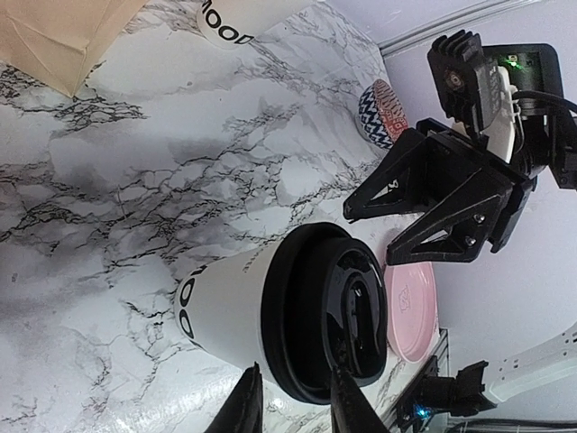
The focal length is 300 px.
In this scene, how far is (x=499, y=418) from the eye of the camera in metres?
0.54

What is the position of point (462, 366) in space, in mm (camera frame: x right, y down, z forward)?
(420, 358, 619)

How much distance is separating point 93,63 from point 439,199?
0.27m

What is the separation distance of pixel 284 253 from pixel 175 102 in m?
0.17

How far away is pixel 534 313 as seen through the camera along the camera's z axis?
20.06 inches

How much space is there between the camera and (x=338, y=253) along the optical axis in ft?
0.42

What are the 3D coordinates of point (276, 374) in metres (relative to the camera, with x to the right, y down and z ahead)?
(-0.007, 0.058, 0.107)

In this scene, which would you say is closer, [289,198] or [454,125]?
[454,125]

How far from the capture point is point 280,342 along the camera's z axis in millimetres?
105

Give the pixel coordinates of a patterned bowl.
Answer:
(383, 112)

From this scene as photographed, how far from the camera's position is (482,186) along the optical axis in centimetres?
15.5

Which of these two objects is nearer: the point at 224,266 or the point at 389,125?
the point at 224,266

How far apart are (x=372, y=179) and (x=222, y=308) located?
123 mm

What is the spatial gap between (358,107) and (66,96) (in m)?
0.41

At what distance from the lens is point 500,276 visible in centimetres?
56.4

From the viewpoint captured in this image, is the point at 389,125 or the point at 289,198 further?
the point at 389,125

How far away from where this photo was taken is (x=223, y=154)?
250 mm

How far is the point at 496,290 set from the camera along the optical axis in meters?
0.57
